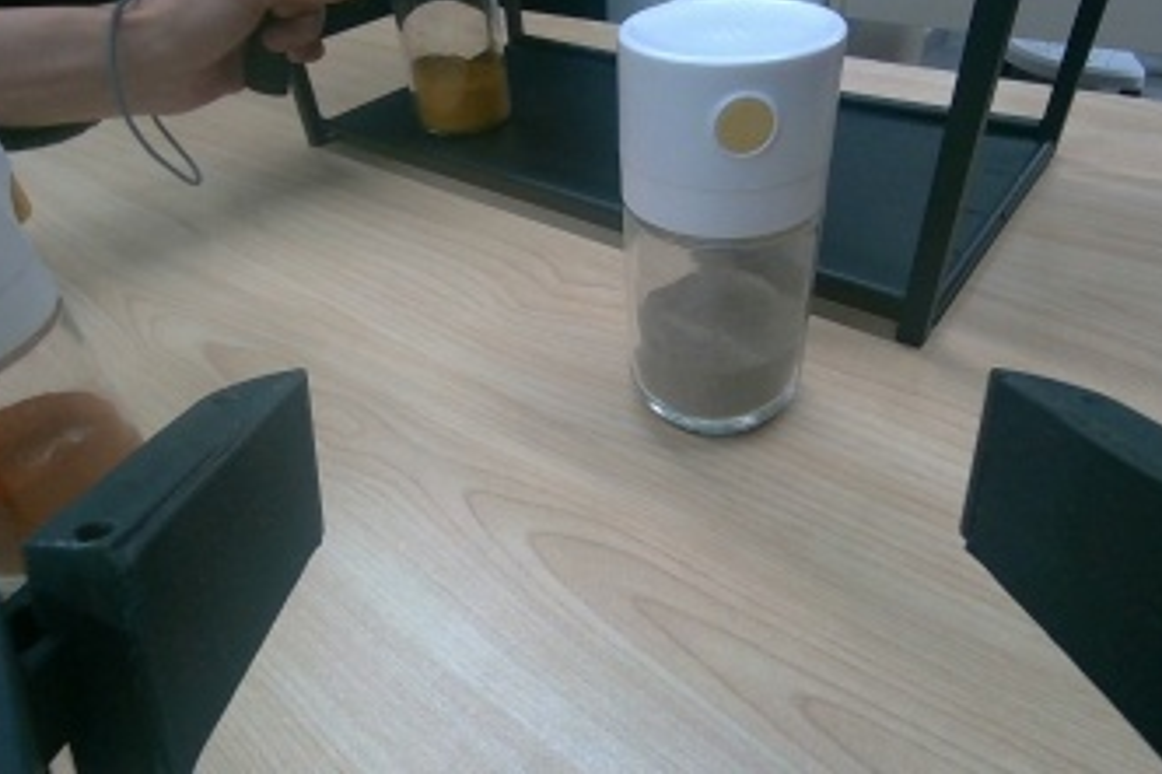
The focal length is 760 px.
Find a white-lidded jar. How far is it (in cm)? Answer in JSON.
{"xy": [729, 50], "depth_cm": 19.1}
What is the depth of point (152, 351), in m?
0.336
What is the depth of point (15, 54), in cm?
37.7
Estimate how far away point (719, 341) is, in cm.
24.0
